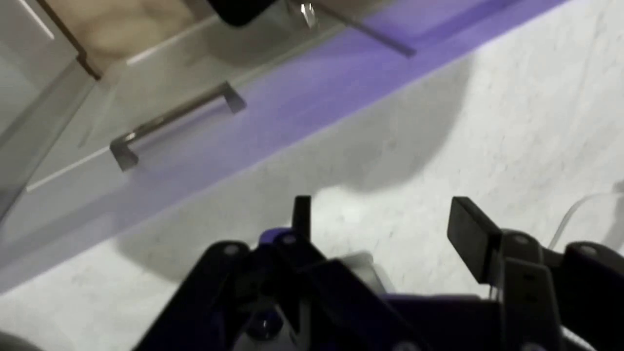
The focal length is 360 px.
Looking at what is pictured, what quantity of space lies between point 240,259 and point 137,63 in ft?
3.16

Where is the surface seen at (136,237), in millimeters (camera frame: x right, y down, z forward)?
(-127, 44, 254)

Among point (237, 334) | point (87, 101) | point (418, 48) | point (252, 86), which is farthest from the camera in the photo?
point (87, 101)

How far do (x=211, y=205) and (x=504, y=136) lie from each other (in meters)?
0.25

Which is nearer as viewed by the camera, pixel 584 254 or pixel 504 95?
pixel 584 254

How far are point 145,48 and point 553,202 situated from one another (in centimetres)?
104.5

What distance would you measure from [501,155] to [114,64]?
104.0cm

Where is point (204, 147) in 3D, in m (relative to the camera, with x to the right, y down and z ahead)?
(-0.104, -0.027, 0.339)

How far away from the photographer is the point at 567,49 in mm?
283

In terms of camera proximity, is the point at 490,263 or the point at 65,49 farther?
the point at 65,49

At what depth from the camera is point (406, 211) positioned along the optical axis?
12.78 inches

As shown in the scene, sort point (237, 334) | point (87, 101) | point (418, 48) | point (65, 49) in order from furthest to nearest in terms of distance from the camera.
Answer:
point (65, 49), point (87, 101), point (418, 48), point (237, 334)

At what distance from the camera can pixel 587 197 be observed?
39.7 centimetres

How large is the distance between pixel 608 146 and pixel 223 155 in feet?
1.24

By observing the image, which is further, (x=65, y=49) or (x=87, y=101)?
(x=65, y=49)

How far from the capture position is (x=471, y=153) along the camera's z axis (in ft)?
1.02

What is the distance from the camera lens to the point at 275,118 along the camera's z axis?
33.3cm

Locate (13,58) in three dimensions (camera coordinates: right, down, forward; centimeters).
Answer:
(-53.7, -21.0, 63.9)

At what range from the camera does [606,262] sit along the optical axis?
107 mm

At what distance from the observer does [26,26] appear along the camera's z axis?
0.73m

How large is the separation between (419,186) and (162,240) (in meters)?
0.21

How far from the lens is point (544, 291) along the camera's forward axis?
8.9 cm

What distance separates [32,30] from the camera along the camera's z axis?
0.75 m
